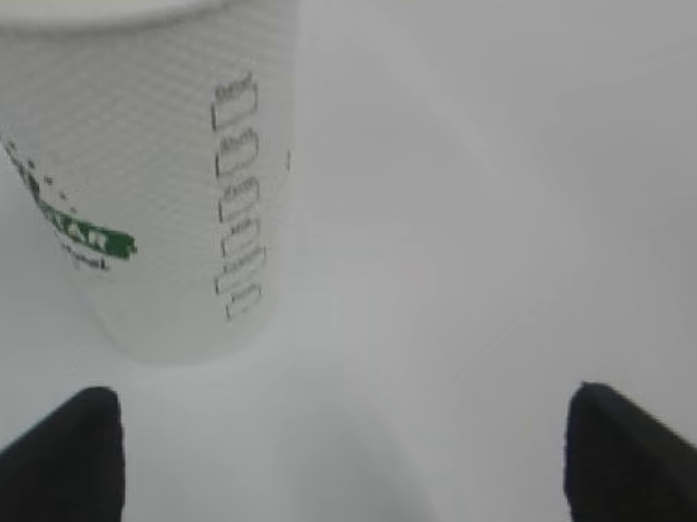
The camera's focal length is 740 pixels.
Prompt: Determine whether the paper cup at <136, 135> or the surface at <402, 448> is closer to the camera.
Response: The paper cup at <136, 135>

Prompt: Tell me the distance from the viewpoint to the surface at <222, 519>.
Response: 7.2 inches

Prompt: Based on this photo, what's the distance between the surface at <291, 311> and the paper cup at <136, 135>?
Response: 3.8 inches

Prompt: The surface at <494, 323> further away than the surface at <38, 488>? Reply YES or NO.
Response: YES

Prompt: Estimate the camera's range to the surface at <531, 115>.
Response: 11.9 inches

